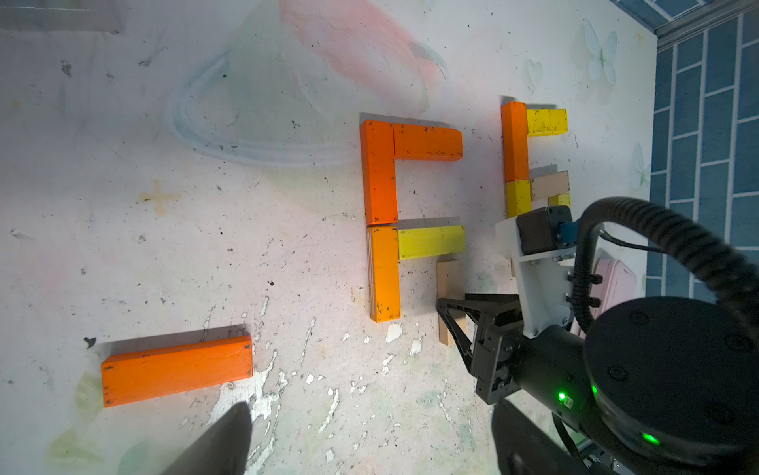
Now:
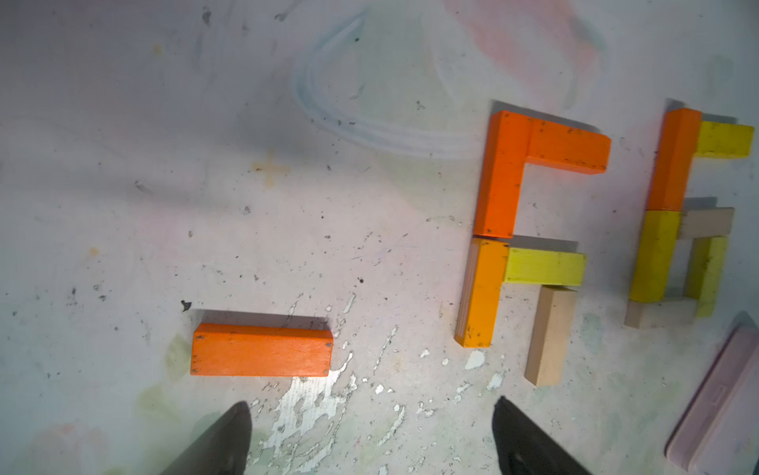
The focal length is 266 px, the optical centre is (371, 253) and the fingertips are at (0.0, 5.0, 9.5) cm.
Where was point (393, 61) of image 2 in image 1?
[262, 90]
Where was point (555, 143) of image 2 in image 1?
[416, 140]
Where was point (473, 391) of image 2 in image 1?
[398, 360]
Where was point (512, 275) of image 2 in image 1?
[406, 252]
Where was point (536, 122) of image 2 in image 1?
[396, 125]
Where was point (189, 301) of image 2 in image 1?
[92, 337]
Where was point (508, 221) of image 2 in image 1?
[391, 209]
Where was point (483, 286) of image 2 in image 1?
[382, 267]
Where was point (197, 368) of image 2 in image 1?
[111, 399]
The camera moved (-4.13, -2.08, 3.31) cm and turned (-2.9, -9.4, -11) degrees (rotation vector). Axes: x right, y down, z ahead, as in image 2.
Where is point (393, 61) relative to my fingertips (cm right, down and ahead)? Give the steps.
In image 1: (262, 90)
Lens distortion: small
Corrected for the turn = (262, 90) rotated by (2.9, 9.4, 11) degrees = (340, 65)
Disparity in x = 340 - 393 = -53 px
Pixels from centre = 340 - 371 = -31 px
Depth = (focal length · move right - pixels from centre · move ahead) / disparity = (266 · (-4.13) - (-31) · 3.31) / (-53) = (-1098.58 - (-102.61)) / (-53) = -995.97 / (-53) = 18.8 cm
Right of the camera ≈ 1.6 cm
Down from the camera ≈ -12.8 cm
Offset = (right, down, depth) - fingertips = (1.6, -12.8, 18.8) - (0.0, 5.0, 9.5) = (1.6, -17.8, 9.3) cm
Between the fingers? no
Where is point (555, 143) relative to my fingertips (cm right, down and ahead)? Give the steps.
In image 1: (416, 140)
Lens distortion: small
Corrected for the turn = (416, 140) rotated by (2.9, 9.4, 11) degrees = (488, 134)
Disparity in x = 488 - 555 = -67 px
Pixels from centre = 488 - 371 = 117 px
Depth = (focal length · move right - pixels from centre · move ahead) / disparity = (266 · (-4.13) - 117 · 3.31) / (-67) = (-1098.58 - 387.27) / (-67) = -1485.85 / (-67) = 22.2 cm
Right of the camera ≈ 15.4 cm
Down from the camera ≈ -8.7 cm
Offset = (right, down, depth) - fingertips = (15.4, -8.7, 22.2) - (0.0, 5.0, 9.5) = (15.4, -13.7, 12.7) cm
Between the fingers? no
